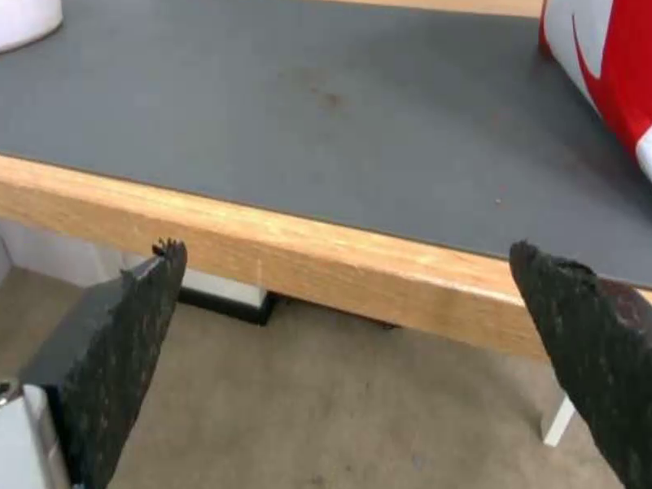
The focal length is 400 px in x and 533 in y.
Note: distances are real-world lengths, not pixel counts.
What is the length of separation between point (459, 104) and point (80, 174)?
0.827 feet

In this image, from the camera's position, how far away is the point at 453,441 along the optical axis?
100.4 cm

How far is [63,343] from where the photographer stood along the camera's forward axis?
7.5 cm

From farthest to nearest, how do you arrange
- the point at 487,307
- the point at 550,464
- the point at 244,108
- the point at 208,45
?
the point at 550,464 → the point at 208,45 → the point at 244,108 → the point at 487,307

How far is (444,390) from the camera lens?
3.639 ft

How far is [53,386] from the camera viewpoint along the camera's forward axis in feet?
0.214

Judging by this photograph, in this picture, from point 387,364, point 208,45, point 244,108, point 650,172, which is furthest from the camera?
point 387,364

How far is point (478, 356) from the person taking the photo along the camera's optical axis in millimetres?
1185

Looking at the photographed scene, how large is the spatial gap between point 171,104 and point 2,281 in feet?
4.813

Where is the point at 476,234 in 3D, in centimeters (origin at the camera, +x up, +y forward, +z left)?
(0.3, 18.8, -7.1)

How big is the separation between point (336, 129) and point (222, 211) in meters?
0.097

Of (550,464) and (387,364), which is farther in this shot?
(387,364)

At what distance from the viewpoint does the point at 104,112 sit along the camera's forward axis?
281mm

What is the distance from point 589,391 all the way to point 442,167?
0.488 ft

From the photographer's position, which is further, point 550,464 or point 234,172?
point 550,464

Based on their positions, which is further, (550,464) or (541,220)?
(550,464)

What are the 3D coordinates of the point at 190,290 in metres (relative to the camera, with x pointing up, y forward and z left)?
(-0.114, 1.295, 0.446)

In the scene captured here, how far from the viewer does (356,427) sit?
3.374 feet

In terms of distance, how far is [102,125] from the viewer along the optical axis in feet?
0.876

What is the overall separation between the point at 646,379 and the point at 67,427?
109mm

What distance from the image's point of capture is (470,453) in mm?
985

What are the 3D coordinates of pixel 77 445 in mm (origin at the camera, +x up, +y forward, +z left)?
(-27, 69, 45)

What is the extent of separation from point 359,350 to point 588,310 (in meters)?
1.126
